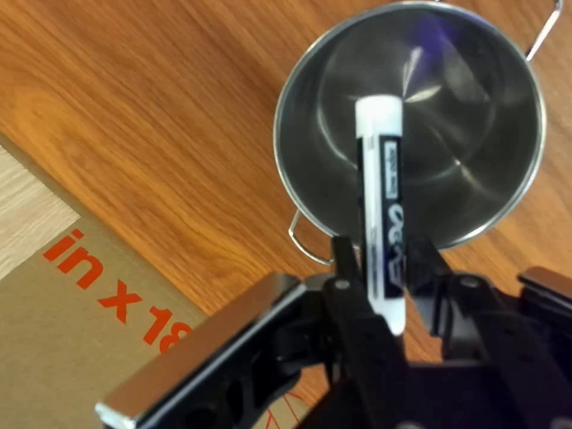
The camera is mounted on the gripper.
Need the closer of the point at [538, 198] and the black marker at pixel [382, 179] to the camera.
the black marker at pixel [382, 179]
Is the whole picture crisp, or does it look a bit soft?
A bit soft and blurry
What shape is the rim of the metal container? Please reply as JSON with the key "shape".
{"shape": "round"}
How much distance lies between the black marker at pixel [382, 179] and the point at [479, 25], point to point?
around 7.6 centimeters
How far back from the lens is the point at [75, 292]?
around 27.3 centimeters
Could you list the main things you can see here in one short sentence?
I can see a gripper holding a marker over a metal pot, with a wood-grain surface and printed cardboard nearby.
